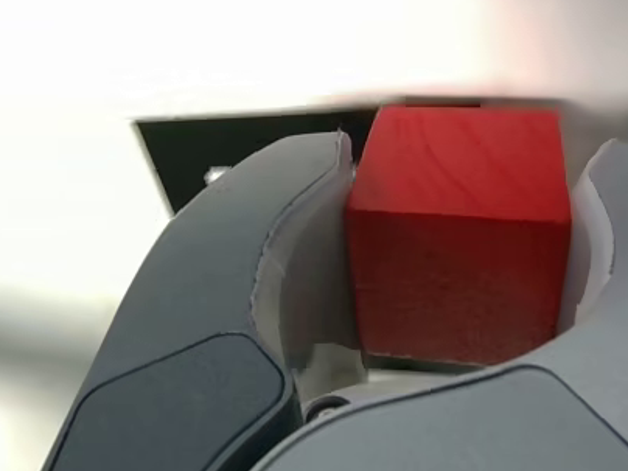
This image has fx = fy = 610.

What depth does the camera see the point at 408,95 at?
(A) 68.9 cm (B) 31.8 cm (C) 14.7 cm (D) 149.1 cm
(C) 14.7 cm
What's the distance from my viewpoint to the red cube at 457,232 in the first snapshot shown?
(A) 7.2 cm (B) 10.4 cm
(B) 10.4 cm
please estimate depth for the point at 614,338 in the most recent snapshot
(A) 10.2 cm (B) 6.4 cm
(B) 6.4 cm
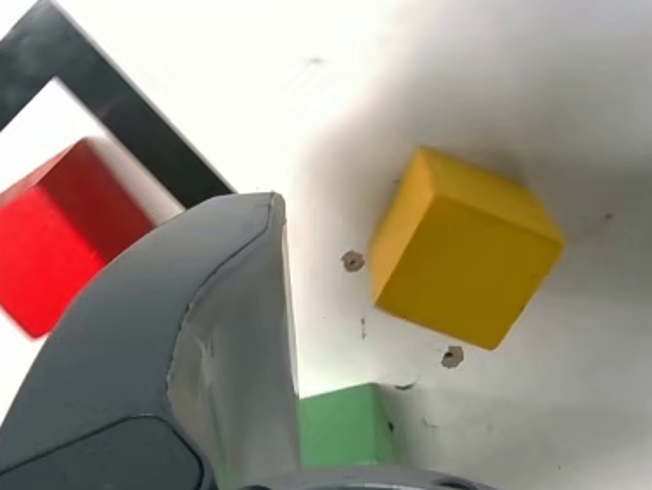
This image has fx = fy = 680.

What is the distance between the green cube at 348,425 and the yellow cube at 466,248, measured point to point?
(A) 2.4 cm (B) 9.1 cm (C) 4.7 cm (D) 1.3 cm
(B) 9.1 cm
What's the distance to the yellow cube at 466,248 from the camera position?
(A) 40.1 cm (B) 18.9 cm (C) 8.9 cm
(B) 18.9 cm
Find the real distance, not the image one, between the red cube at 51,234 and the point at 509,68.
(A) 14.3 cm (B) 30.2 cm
(A) 14.3 cm
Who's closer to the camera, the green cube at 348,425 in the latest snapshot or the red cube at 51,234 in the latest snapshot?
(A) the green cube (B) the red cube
(B) the red cube
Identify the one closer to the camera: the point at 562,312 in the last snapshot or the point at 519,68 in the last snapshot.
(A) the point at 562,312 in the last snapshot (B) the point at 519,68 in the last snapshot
(B) the point at 519,68 in the last snapshot
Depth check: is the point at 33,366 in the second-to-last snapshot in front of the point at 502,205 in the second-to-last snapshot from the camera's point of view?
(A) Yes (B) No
(B) No
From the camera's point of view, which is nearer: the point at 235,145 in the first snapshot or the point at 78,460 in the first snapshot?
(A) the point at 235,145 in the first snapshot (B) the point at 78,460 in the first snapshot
(B) the point at 78,460 in the first snapshot
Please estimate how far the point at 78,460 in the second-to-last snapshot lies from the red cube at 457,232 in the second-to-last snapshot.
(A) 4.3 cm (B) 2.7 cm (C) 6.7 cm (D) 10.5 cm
(C) 6.7 cm
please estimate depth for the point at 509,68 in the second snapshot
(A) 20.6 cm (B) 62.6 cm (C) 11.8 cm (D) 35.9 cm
(A) 20.6 cm
